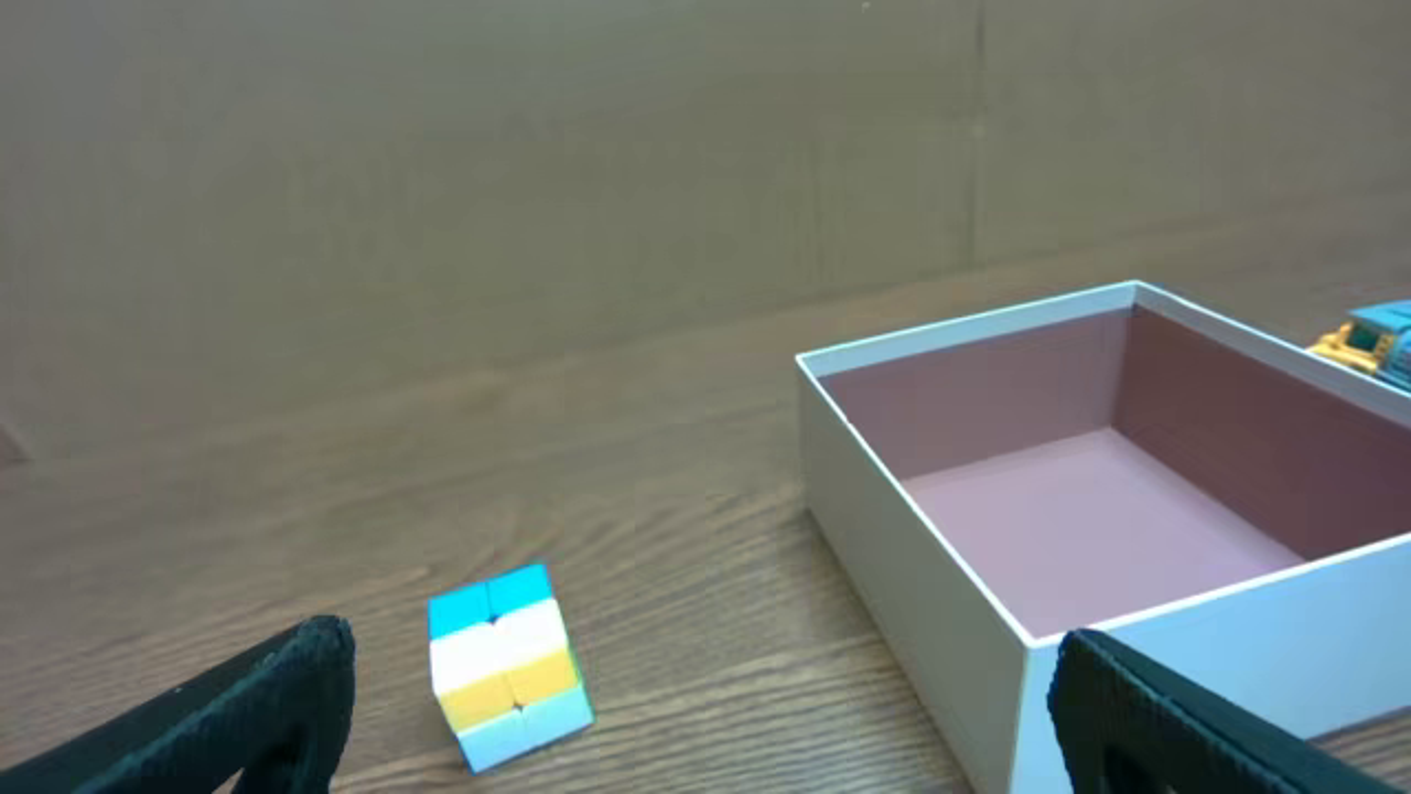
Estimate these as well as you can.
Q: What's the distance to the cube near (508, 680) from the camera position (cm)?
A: 25.9 centimeters
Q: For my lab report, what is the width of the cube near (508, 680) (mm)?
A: 49 millimeters
